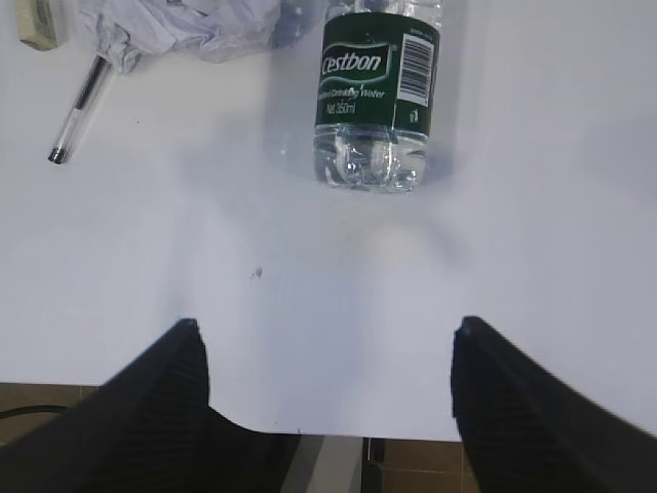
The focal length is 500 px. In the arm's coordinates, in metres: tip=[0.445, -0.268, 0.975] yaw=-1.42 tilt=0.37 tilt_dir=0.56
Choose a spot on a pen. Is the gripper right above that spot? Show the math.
Pen: pixel (80, 114)
Going straight down, the gripper lands at: (367, 241)
Gap right in the image ≈ -0.184 m
Gap up in the image ≈ 0.080 m
Image right, in the arm's axes = (cos(yaw), sin(yaw)) = (cos(-1.42), sin(-1.42)) = (0.150, -0.989)
Image up, in the arm's axes = (-sin(yaw), cos(yaw)) = (0.989, 0.150)
Move = gap right × image right + gap up × image up = -0.184 × (0.150, -0.989) + 0.080 × (0.989, 0.150) = (0.052, 0.194) m
New position = tip + move = (0.445, -0.268) + (0.052, 0.194) = (0.497, -0.074) m
Length of the move = √(0.052² + 0.194²) = 0.201 m
Lined up (within 0.02 m)? 0.201 ≥ 0.02, so no
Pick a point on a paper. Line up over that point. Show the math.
Paper: pixel (185, 26)
Going straight down, the gripper lands at: (367, 241)
Gap right in the image ≈ -0.095 m
Gap up in the image ≈ 0.120 m
Image right, in the arm's axes = (cos(yaw), sin(yaw)) = (cos(-1.42), sin(-1.42)) = (0.150, -0.989)
Image up, in the arm's axes = (-sin(yaw), cos(yaw)) = (0.989, 0.150)
Move = gap right × image right + gap up × image up = -0.095 × (0.150, -0.989) + 0.120 × (0.989, 0.150) = (0.104, 0.112) m
New position = tip + move = (0.445, -0.268) + (0.104, 0.112) = (0.549, -0.156) m
Length of the move = √(0.104² + 0.112²) = 0.153 m
Already lined up (within 0.02 m)? 0.153 ≥ 0.02, so no
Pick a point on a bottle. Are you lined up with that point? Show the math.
Bottle: pixel (375, 92)
Going straight down, the gripper lands at: (367, 241)
Gap right in the image ≈ 0.006 m
Gap up in the image ≈ 0.080 m
Image right, in the arm's axes = (cos(yaw), sin(yaw)) = (cos(-1.42), sin(-1.42)) = (0.150, -0.989)
Image up, in the arm's axes = (-sin(yaw), cos(yaw)) = (0.989, 0.150)
Move = gap right × image right + gap up × image up = 0.006 × (0.150, -0.989) + 0.080 × (0.989, 0.150) = (0.080, 0.006) m
New position = tip + move = (0.445, -0.268) + (0.080, 0.006) = (0.525, -0.262) m
Length of the move = √(0.080² + 0.006²) = 0.080 m
Lined up (within 0.02 m)? 0.080 ≥ 0.02, so no
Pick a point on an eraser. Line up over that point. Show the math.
Eraser: pixel (36, 22)
Going straight down, the gripper lands at: (367, 241)
Gap right in the image ≈ -0.202 m
Gap up in the image ≈ 0.134 m
Image right, in the arm's axes = (cos(yaw), sin(yaw)) = (cos(-1.42), sin(-1.42)) = (0.150, -0.989)
Image up, in the arm's axes = (-sin(yaw), cos(yaw)) = (0.989, 0.150)
Move = gap right × image right + gap up × image up = -0.202 × (0.150, -0.989) + 0.134 × (0.989, 0.150) = (0.102, 0.220) m
New position = tip + move = (0.445, -0.268) + (0.102, 0.220) = (0.547, -0.048) m
Length of the move = √(0.102² + 0.220²) = 0.242 m
Already lined up (within 0.02 m)? 0.242 ≥ 0.02, so no
